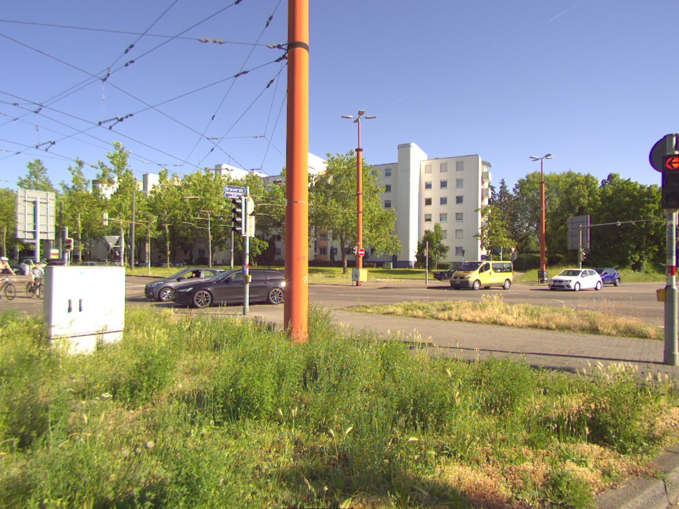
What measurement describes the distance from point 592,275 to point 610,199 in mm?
39334

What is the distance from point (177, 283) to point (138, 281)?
47.1ft

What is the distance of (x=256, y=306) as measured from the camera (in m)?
14.6

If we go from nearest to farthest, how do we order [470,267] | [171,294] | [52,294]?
[52,294] → [171,294] → [470,267]

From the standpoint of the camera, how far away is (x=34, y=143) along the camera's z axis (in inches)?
552

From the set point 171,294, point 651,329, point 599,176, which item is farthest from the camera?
point 599,176

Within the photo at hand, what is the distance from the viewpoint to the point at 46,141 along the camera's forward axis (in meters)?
13.8

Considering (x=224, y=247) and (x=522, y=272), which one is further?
(x=224, y=247)

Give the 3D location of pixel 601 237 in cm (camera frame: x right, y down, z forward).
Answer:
(3692, -228, 6097)

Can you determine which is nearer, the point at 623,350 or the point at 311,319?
the point at 311,319

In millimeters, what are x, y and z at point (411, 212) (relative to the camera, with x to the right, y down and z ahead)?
(11976, -6858, 71261)

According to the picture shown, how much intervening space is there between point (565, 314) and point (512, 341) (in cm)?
347

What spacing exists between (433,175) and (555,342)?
2685 inches

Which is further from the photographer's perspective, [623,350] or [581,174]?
[581,174]

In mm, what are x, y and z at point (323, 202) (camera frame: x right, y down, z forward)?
(-2137, -6357, 53678)

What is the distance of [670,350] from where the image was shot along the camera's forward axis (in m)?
7.58

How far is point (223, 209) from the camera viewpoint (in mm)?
56550

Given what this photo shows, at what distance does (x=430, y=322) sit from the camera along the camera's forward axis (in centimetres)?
1067

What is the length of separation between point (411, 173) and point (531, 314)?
205ft

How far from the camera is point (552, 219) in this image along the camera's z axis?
7818cm

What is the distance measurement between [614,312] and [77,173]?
55787 mm

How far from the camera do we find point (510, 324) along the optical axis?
416 inches

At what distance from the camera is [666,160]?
6.70 m
